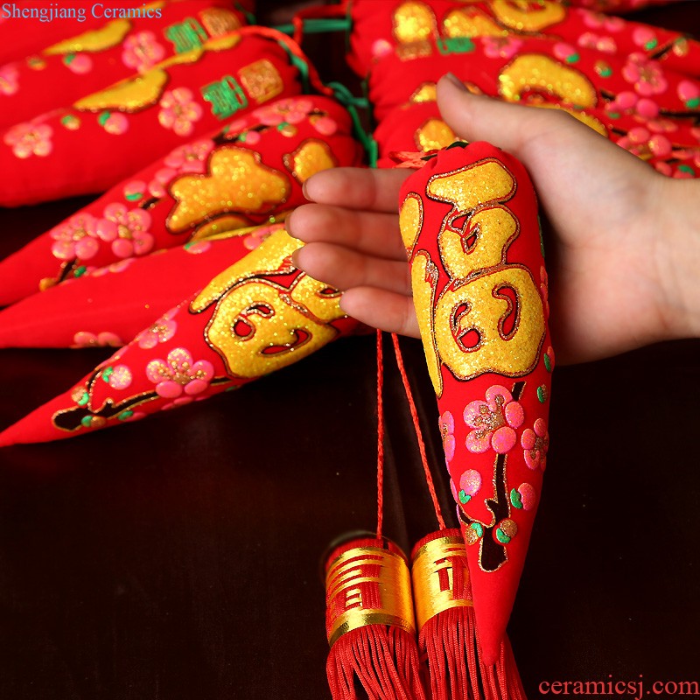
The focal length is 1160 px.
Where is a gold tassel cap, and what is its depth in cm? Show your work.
Pixel: (367, 588)
Edges: (332, 646), (386, 541)
Size in the image = sqrt((386 - 332)^2 + (646 - 541)^2) = 118 px
Physical size: about 5.2 cm
Depth = focal length * physical size / size in the image = 1160 * 5.2 / 118 = 51.1 cm
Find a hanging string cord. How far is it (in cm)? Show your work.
Pixel: (379, 436)
Edges: (377, 329), (379, 539)
Size in the image = sqrt((379 - 377)^2 + (539 - 329)^2) = 210 px
Physical size: about 10.6 cm
Depth = focal length * physical size / size in the image = 1160 * 10.6 / 210 = 58.6 cm
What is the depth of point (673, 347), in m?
0.641
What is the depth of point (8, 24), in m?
0.770
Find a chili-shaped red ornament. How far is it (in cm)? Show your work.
Pixel: (484, 356)
Edges: (466, 146), (498, 657)
Size in the image = sqrt((498 - 466)^2 + (657 - 146)^2) = 512 px
Physical size: about 23.1 cm
Depth = focal length * physical size / size in the image = 1160 * 23.1 / 512 = 52.3 cm
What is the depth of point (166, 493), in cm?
60.2
